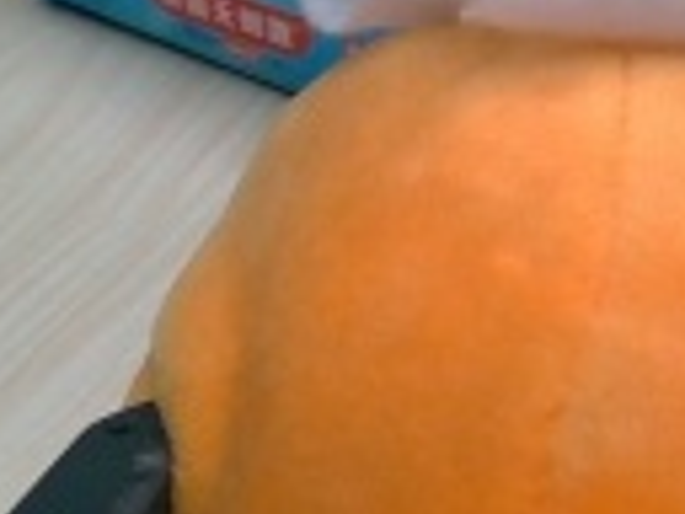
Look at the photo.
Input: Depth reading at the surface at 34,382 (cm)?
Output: 25.9
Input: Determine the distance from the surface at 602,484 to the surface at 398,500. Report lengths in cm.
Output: 1.2
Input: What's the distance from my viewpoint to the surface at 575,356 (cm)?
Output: 6.5
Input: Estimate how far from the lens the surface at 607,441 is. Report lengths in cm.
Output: 6.3
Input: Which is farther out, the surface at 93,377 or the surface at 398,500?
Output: surface at 93,377
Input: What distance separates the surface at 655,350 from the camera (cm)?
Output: 6.4
